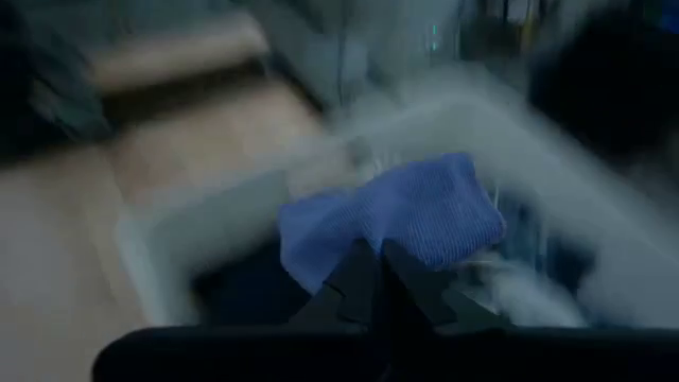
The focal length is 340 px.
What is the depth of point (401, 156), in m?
0.325
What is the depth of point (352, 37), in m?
1.885
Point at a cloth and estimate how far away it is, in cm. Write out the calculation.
Location: (422, 207)
Endpoints: (283, 263), (487, 195)
Size in pixels = sqrt((487 - 283)^2 + (263 - 195)^2) = 215 px
Physical size: about 7.9 cm
Distance from the camera = focal length * physical size / size in pixels = 340 * 7.9 / 215 = 12.5 cm
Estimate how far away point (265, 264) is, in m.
0.284
